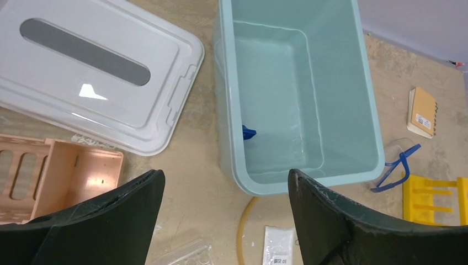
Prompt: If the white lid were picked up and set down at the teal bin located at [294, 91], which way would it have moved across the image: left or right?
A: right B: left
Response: A

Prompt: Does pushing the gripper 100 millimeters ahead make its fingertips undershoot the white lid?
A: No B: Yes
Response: B

